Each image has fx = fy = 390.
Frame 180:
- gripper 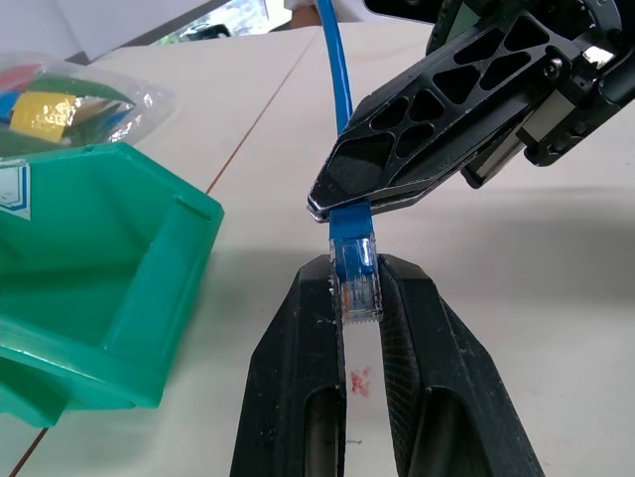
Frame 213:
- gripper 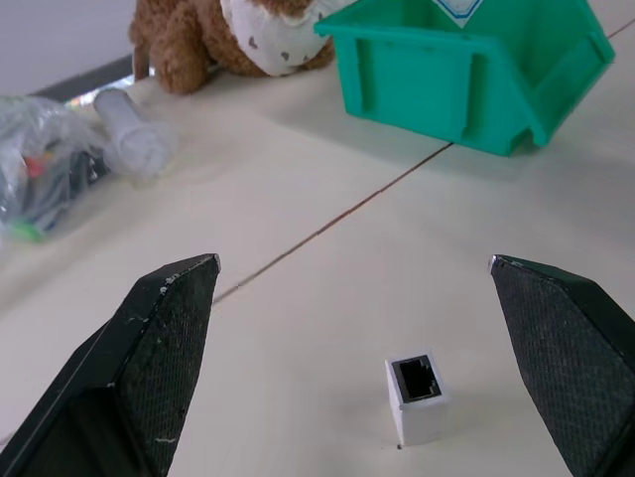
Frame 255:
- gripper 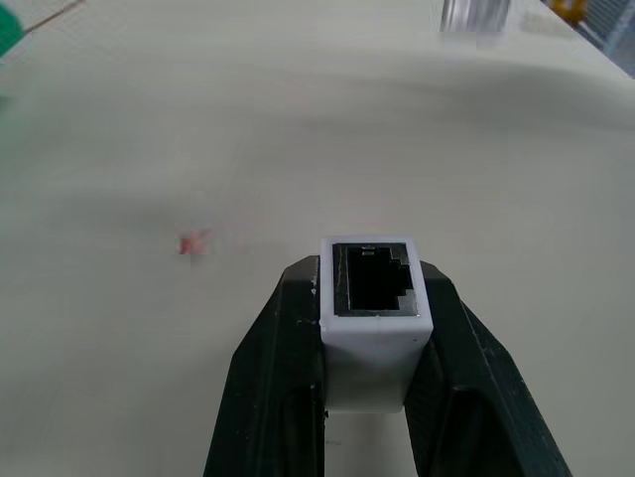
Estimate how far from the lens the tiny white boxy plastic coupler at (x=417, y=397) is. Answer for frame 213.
13.2 cm.
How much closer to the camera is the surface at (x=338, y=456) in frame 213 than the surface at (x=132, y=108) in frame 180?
22.6 cm.
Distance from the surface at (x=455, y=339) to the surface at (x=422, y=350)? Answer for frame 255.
0.7 cm.
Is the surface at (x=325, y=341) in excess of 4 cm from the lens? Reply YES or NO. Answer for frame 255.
YES.
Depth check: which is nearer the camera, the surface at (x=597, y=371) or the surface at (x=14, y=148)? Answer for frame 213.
The surface at (x=597, y=371).
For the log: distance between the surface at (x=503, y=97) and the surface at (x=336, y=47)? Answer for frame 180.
4.4 cm.
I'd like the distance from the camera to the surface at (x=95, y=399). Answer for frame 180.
16.4 cm.
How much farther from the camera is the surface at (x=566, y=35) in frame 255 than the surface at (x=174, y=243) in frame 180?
14.1 cm.
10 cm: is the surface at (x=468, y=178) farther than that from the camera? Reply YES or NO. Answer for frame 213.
YES.
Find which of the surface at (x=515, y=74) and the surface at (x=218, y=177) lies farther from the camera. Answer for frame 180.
The surface at (x=218, y=177).
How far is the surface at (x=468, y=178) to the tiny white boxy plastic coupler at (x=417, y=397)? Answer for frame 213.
16.5 cm.
